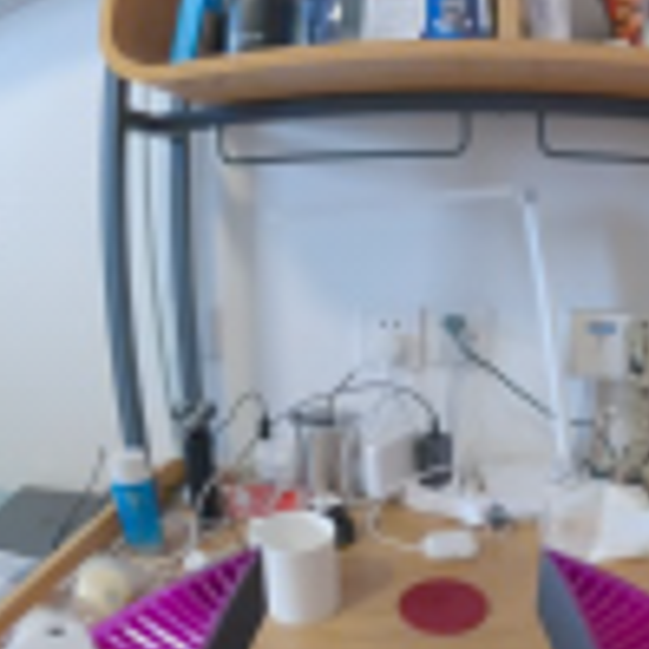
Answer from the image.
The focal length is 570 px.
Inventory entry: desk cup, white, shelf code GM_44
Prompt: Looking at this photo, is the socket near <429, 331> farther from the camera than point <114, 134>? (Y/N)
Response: Y

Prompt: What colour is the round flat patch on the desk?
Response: The round flat patch is dark red.

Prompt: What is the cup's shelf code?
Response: The cup's shelf code is GM_44.

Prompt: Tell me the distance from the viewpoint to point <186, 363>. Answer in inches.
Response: 31.4 in

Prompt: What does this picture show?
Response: A cluttered wooden desk with a white cup, a round red patch, cables and a lamp beneath a shelf, seen between two purple and dark grey gripper fingers.

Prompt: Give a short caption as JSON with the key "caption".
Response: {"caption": "Gripper over a cluttered wooden desk"}

